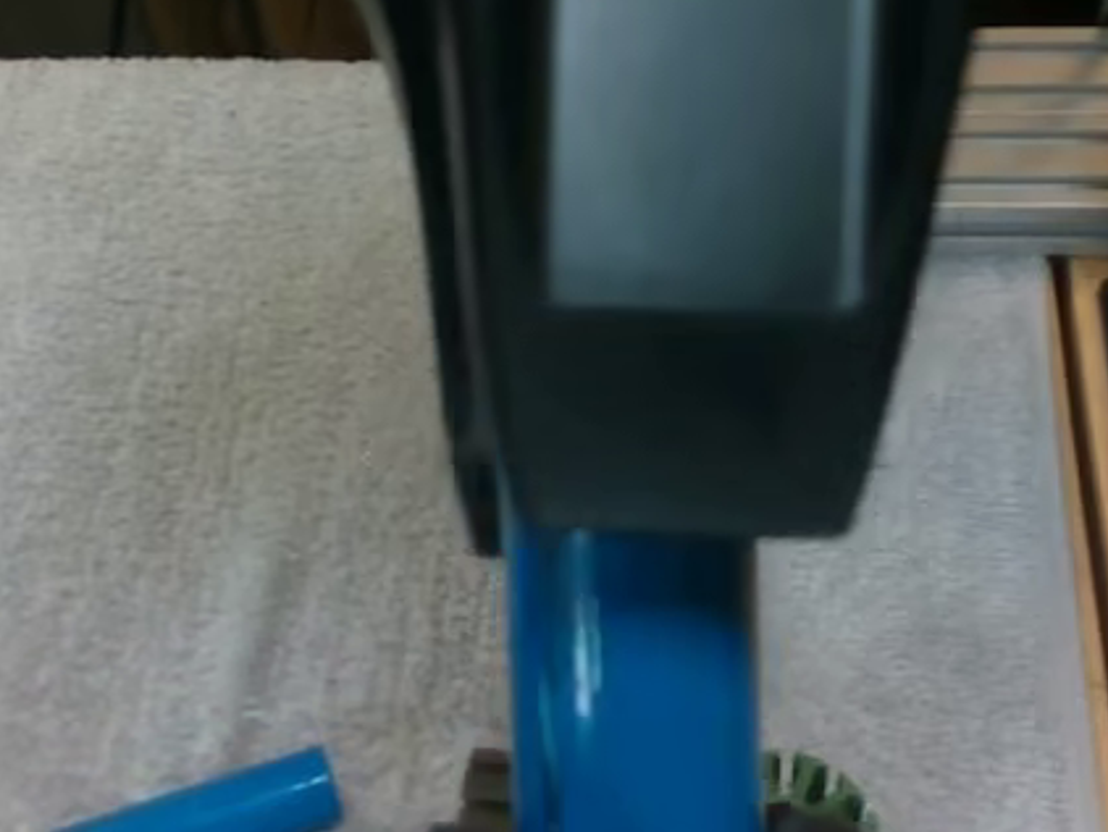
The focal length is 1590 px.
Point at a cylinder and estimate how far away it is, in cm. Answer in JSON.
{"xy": [634, 712], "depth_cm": 9.5}
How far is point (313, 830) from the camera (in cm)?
37.3
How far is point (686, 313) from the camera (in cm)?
8.7
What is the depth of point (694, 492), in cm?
9.3
